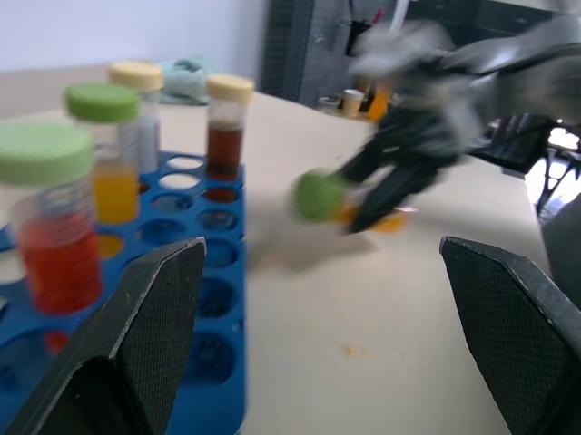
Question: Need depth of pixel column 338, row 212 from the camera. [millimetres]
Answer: 258 millimetres

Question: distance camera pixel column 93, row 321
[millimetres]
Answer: 61 millimetres

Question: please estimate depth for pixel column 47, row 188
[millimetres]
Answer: 119 millimetres

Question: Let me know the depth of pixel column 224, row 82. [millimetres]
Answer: 243 millimetres

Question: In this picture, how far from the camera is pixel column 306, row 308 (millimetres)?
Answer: 234 millimetres

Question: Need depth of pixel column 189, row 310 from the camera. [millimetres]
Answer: 87 millimetres

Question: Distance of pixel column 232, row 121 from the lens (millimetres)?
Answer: 256 millimetres

